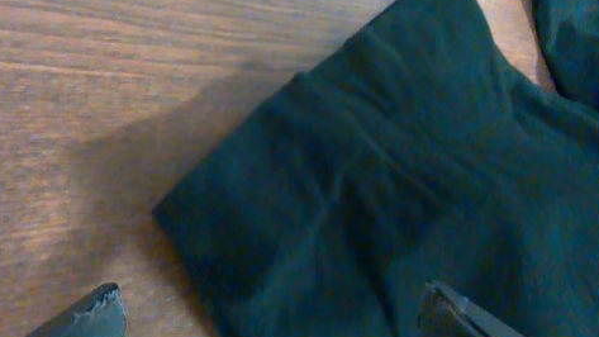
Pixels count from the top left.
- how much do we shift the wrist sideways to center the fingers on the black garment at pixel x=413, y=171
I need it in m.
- right 0.066 m
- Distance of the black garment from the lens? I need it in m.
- 0.194 m
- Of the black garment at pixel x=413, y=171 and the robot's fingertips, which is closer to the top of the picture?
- the black garment at pixel x=413, y=171
